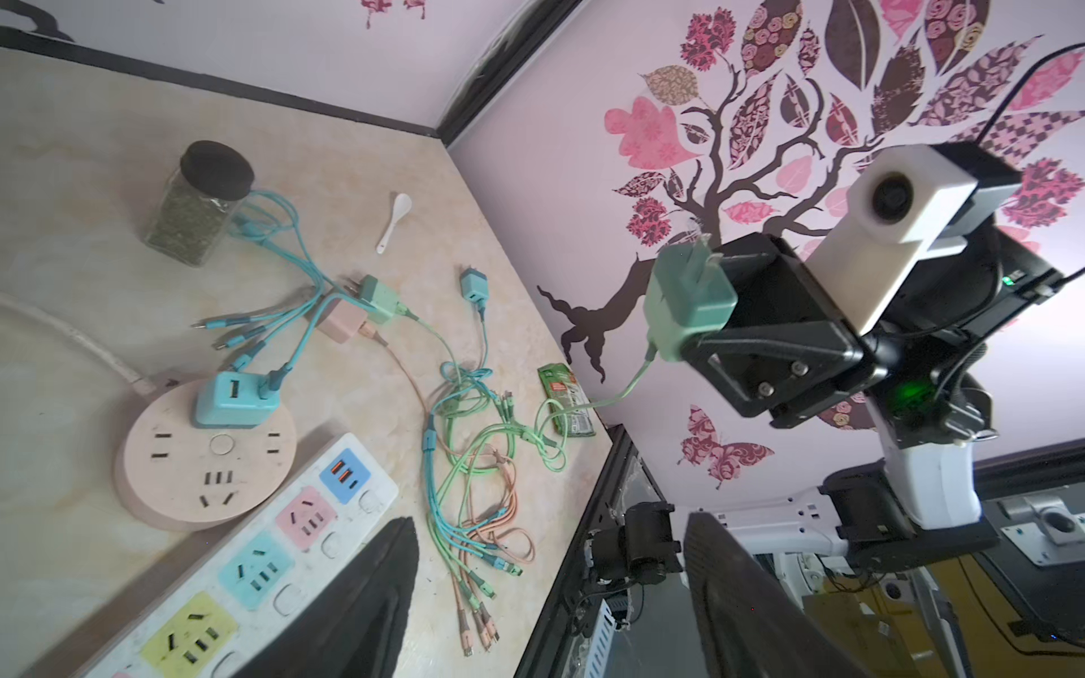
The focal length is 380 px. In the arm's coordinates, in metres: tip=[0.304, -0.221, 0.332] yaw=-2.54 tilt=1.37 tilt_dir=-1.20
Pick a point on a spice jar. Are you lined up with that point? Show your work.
Spice jar: at (209, 185)
Going straight down, the gripper lands at: (190, 665)
Gap right in the image ≈ -0.151 m (measured parallel to the ground, though from here the point appears right of the landing spot)
Gap up in the image ≈ 0.245 m
Image right, in the arm's axes = (cos(yaw), sin(yaw)) = (cos(-2.54), sin(-2.54)) = (-0.824, -0.566)
Image up, in the arm's axes = (-sin(yaw), cos(yaw)) = (0.566, -0.824)
Move = gap right × image right + gap up × image up = -0.151 × (-0.824, -0.566) + 0.245 × (0.566, -0.824) = (0.263, -0.116) m
Target = tip + move = (0.304, -0.221) + (0.263, -0.116) = (0.567, -0.337) m
Length of the move = √(0.263² + (-0.116)²) = 0.287 m
Lined up (within 0.02 m)? 0.287 ≥ 0.02, so no
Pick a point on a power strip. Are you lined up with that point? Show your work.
Power strip: at (257, 580)
Going straight down, the gripper lands at: (190, 665)
Gap right in the image ≈ 0.015 m
Gap up in the image ≈ 0.043 m
Image right, in the arm's axes = (cos(yaw), sin(yaw)) = (cos(-2.54), sin(-2.54)) = (-0.824, -0.566)
Image up, in the arm's axes = (-sin(yaw), cos(yaw)) = (0.566, -0.824)
Move = gap right × image right + gap up × image up = 0.015 × (-0.824, -0.566) + 0.043 × (0.566, -0.824) = (0.012, -0.044) m
Target = tip + move = (0.304, -0.221) + (0.012, -0.044) = (0.316, -0.265) m
Length of the move = √(0.012² + (-0.044)²) = 0.046 m
Lined up (within 0.02 m)? 0.046 ≥ 0.02, so no
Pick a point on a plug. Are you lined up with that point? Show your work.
Plug: at (691, 298)
Going straight down, the gripper lands at: (190, 665)
Gap right in the image ≈ 0.052 m
Gap up in the image ≈ 0.097 m
Image right, in the arm's axes = (cos(yaw), sin(yaw)) = (cos(-2.54), sin(-2.54)) = (-0.824, -0.566)
Image up, in the arm's axes = (-sin(yaw), cos(yaw)) = (0.566, -0.824)
Move = gap right × image right + gap up × image up = 0.052 × (-0.824, -0.566) + 0.097 × (0.566, -0.824) = (0.012, -0.109) m
Target = tip + move = (0.304, -0.221) + (0.012, -0.109) = (0.316, -0.330) m
Length of the move = √(0.012² + (-0.109)²) = 0.110 m
Lined up (within 0.02 m)? 0.110 ≥ 0.02, so no
